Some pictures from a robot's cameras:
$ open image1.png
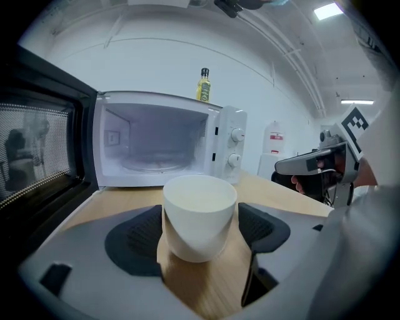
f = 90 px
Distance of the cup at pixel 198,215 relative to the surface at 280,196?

33.7 centimeters.

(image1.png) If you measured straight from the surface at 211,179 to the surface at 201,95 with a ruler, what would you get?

34.0 centimeters.

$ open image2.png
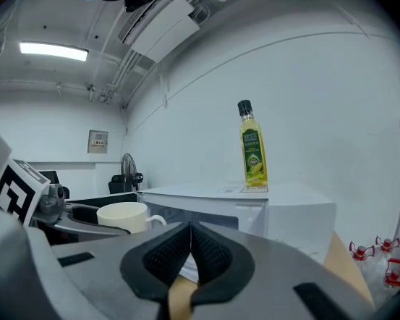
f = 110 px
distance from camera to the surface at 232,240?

6.6 centimeters.

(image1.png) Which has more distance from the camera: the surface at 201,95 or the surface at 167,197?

The surface at 201,95.

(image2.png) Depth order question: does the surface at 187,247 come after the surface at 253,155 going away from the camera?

No.

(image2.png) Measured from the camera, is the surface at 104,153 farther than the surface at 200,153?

Yes.

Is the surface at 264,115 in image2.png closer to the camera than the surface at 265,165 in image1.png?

Yes.

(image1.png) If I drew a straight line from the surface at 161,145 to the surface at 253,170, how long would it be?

135.4 centimeters.

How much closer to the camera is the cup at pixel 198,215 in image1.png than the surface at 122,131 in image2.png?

233.3 centimeters.

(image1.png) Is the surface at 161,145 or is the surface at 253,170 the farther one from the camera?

The surface at 253,170.

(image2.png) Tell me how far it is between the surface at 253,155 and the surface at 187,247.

21.0 centimeters.

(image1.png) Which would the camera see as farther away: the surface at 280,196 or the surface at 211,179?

The surface at 280,196.

